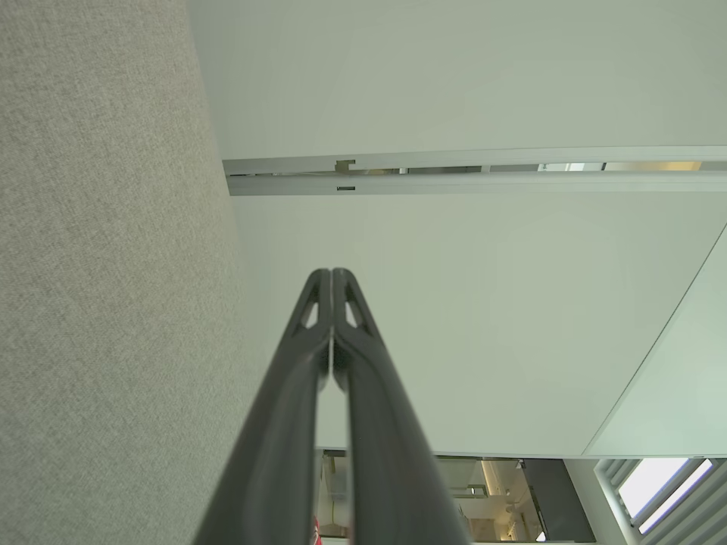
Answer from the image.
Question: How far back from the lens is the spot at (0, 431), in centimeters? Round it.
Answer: That's 13 centimeters.

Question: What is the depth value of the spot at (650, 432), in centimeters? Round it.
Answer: Roughly 117 centimeters from the viewpoint.

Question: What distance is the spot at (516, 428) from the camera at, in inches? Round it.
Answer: Around 45 inches.

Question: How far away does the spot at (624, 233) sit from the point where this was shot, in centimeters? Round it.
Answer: Around 76 centimeters.

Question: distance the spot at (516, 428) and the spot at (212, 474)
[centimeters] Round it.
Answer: 103 centimeters or so.

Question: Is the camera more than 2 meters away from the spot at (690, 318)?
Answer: No.

